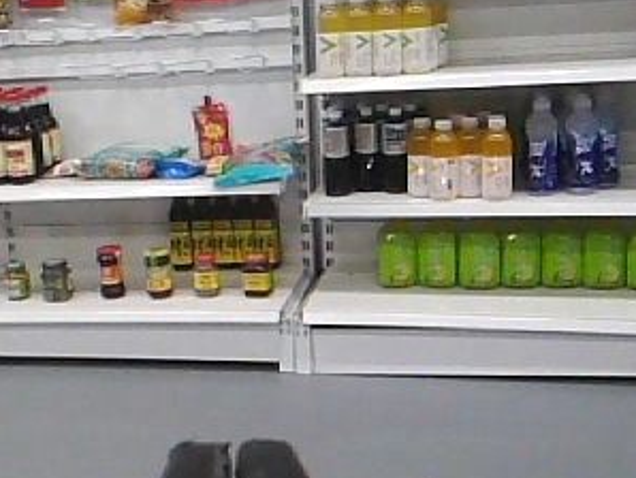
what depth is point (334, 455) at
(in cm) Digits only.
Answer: 217.0
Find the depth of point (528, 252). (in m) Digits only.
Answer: 2.588
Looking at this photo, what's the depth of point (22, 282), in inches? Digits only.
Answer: 109.3
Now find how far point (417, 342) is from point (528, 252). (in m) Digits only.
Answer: 0.351
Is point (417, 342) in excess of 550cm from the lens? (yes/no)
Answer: no
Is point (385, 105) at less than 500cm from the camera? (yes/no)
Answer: yes
